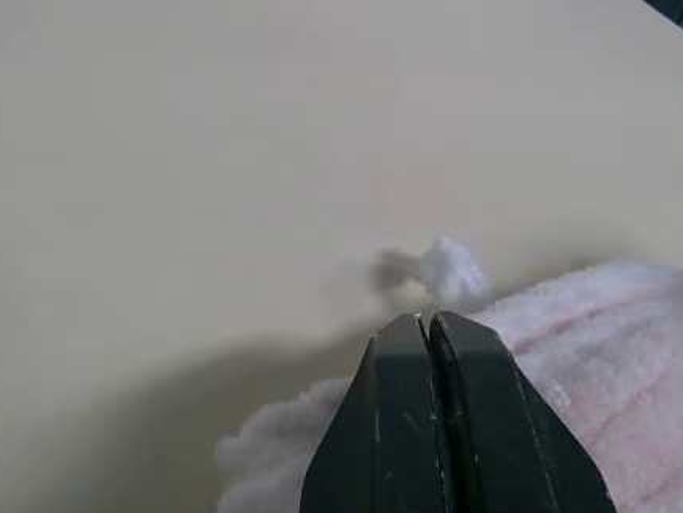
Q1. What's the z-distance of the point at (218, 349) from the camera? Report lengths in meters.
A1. 0.110 metres.

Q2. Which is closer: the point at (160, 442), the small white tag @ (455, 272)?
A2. The point at (160, 442).

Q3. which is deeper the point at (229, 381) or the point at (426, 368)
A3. The point at (229, 381).

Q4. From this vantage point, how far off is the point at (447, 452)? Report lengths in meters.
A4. 0.065 metres.

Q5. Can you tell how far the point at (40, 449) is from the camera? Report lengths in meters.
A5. 0.087 metres.

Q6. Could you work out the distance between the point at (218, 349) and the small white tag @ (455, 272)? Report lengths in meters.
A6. 0.055 metres.

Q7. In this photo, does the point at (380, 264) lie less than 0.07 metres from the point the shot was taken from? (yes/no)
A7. No.

